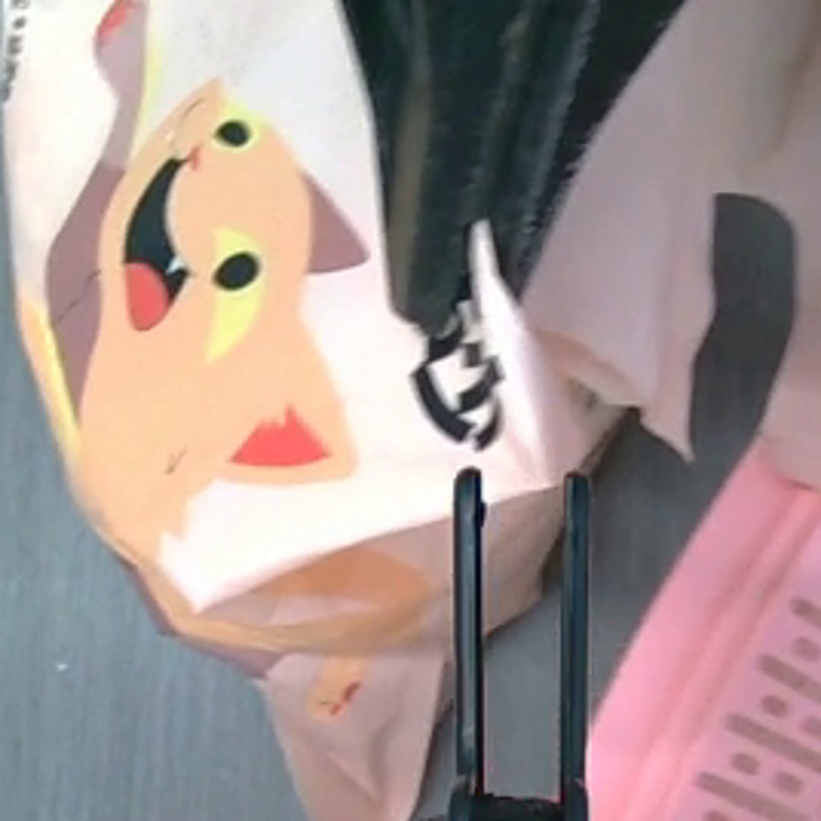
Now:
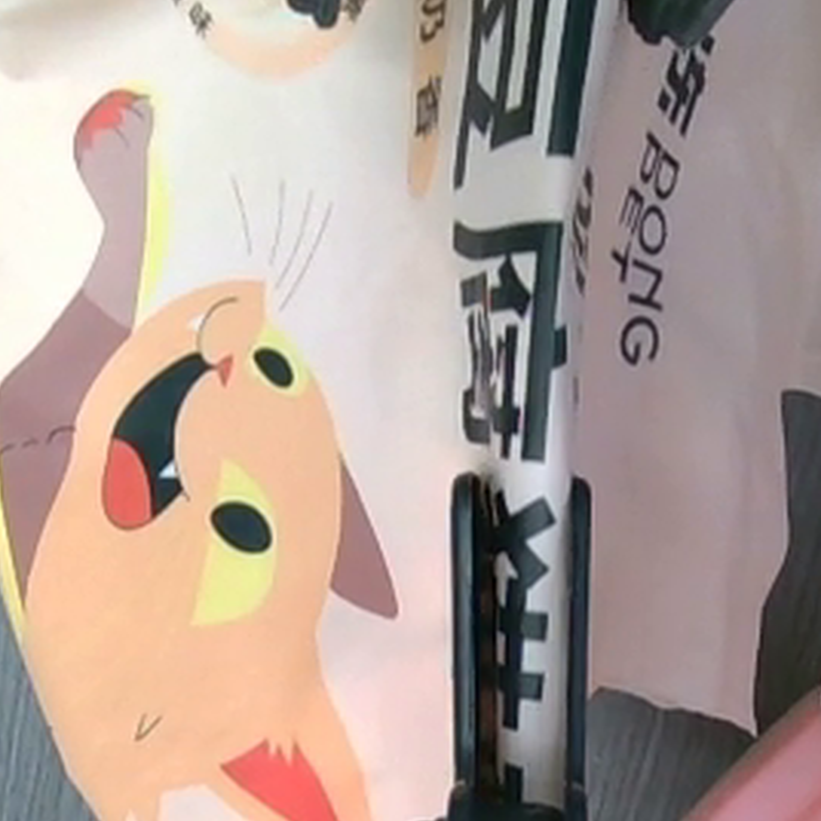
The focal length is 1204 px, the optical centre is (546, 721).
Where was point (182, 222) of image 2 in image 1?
[173, 73]
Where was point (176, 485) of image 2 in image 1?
[182, 272]
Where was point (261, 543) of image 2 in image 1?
[252, 275]
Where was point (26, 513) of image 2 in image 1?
[76, 362]
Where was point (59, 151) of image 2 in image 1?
[84, 55]
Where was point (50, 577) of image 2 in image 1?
[97, 400]
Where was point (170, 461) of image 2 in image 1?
[173, 255]
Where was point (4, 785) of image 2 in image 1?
[84, 776]
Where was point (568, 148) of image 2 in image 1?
out of view
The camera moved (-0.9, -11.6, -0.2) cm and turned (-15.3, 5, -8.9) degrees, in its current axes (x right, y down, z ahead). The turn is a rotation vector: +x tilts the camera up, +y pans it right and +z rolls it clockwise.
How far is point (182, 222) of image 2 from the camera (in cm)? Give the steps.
In image 1: (173, 73)
Lens distortion: too large to triangulate
Depth by eye ~ 18.5 cm
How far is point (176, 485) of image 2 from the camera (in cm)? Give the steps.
In image 1: (182, 272)
Lens distortion: small
With the camera's turn undone = (182, 272) rotated by (15.3, -5, 8.9) degrees = (110, -243)
Parallax in y = -243 - 485 = -728 px
Pixels from centre = -243 - 721 = -964 px
Depth = (focal length * move down - pixels from centre * move ahead) / parallax = (1204 * (-11.6) - (-964) * (-0.2)) / (-728) = (-13966.4 - 192.8) / (-728) = -14159.2 / (-728) = 19.4 cm
